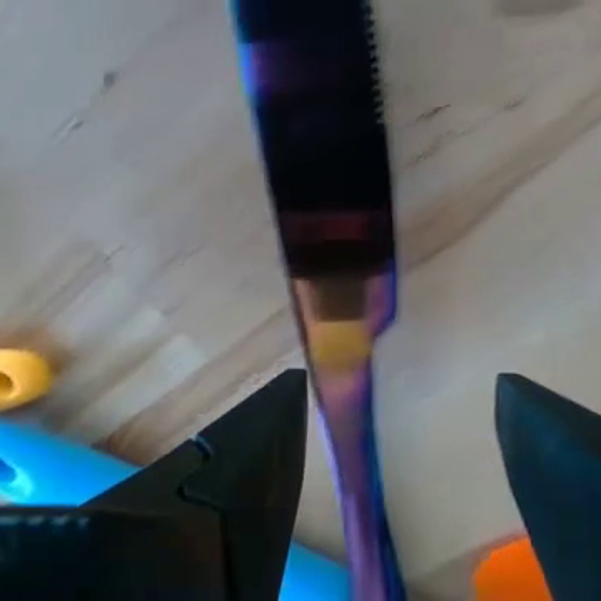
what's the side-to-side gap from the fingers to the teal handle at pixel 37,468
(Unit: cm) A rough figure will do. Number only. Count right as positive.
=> -8
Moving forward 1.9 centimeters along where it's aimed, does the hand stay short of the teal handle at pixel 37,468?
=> No
